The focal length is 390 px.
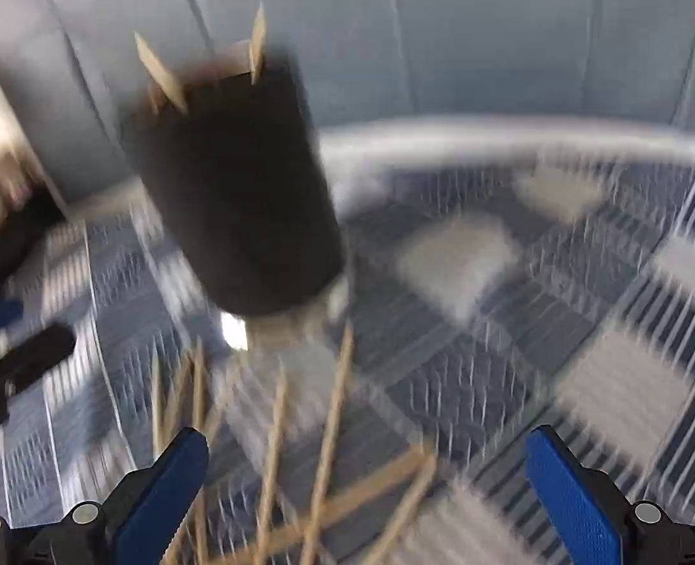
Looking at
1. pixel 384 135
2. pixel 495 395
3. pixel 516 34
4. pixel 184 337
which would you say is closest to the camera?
pixel 495 395

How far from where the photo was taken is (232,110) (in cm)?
16.1

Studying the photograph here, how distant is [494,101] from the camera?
1.271 feet

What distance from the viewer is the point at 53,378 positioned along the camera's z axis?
0.910ft

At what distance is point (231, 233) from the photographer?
202 millimetres

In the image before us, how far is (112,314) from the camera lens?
1.050 ft

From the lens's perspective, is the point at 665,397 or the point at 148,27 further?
the point at 148,27

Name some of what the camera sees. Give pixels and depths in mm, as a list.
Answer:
- checked worktop (650, 356): 191 mm

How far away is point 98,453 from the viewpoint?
0.216 meters

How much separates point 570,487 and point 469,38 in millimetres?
412

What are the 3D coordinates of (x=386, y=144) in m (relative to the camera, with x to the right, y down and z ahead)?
(0.043, -0.157, 0.426)

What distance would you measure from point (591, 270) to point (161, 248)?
39.3 centimetres

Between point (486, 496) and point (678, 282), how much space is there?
22.6 cm

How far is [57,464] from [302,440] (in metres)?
0.202

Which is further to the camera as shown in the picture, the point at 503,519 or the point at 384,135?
the point at 384,135

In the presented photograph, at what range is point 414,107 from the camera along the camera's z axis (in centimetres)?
41.0

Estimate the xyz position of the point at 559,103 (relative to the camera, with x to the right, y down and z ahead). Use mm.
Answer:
(239, -213, 370)

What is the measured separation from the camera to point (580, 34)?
304 millimetres
